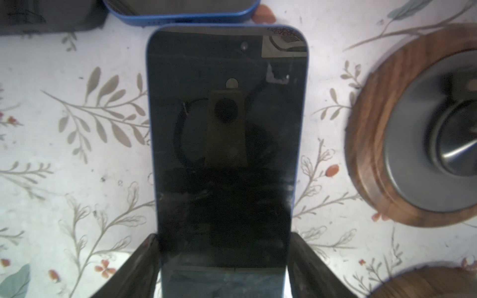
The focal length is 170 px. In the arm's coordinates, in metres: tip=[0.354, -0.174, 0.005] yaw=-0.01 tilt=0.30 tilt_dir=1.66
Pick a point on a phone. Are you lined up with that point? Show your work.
Phone: at (139, 13)
Going straight down, the gripper lands at: (222, 243)
Gap right in the image ~ -0.036 m
Gap up in the image ~ 0.108 m
Image right, in the arm's axes = (cos(yaw), sin(yaw)) = (cos(-0.01), sin(-0.01)) = (1.000, -0.010)
Image up, in the arm's axes = (-sin(yaw), cos(yaw)) = (0.010, 1.000)
Move = gap right * image right + gap up * image up = -0.036 * (1.000, -0.010) + 0.108 * (0.010, 1.000) = (-0.035, 0.108) m
Target = tip + move = (0.354, -0.174) + (-0.035, 0.108) = (0.319, -0.066) m
Length of the move = sqrt((-0.035)**2 + 0.108**2) = 0.114 m
Lined up (within 0.02 m)? 0.114 >= 0.02, so no
